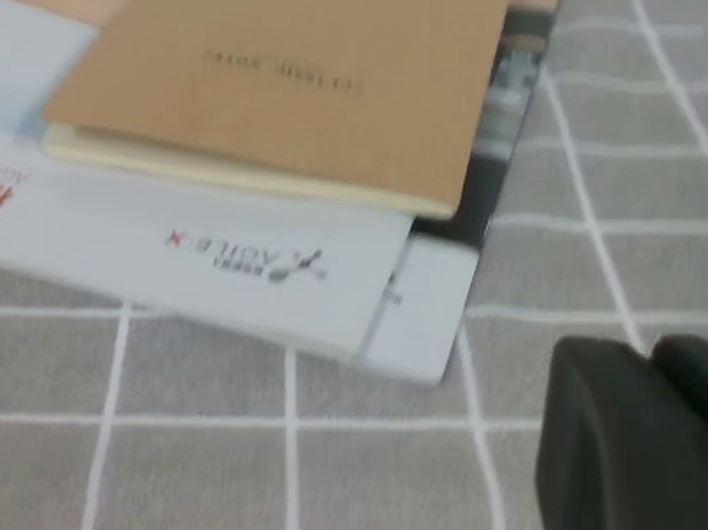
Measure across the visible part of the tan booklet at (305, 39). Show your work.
Real size: about 14.4 cm
Edge pixels: (117, 11), (491, 67)
Apparent size = sqrt((491 - 117)^2 + (67 - 11)^2) = 378 px
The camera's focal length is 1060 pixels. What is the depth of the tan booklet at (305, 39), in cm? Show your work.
Depth = focal length * real size / apparent size = 1060 * 14.4 / 378 = 40.4 cm
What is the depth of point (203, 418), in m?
0.281
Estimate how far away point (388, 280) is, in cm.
31.3
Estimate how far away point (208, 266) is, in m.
0.317
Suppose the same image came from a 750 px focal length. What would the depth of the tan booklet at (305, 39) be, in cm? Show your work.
Depth = focal length * real size / apparent size = 750 * 14.4 / 378 = 28.6 cm
